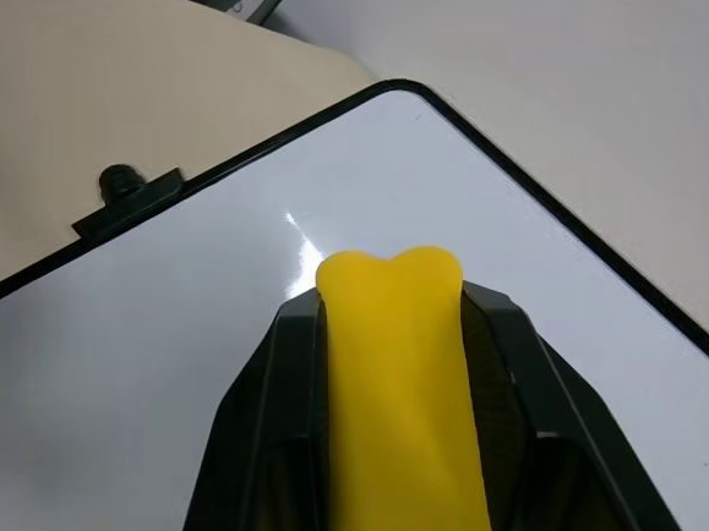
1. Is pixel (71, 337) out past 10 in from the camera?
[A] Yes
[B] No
[B]
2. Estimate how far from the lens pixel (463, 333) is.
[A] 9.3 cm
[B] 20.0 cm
[A]
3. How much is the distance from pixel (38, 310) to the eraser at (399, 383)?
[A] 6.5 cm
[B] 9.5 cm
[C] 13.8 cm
[B]
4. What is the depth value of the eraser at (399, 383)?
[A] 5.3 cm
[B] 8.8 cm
[B]
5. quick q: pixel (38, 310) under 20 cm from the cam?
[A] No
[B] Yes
[B]
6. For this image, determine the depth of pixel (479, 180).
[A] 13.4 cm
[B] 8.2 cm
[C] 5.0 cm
[A]
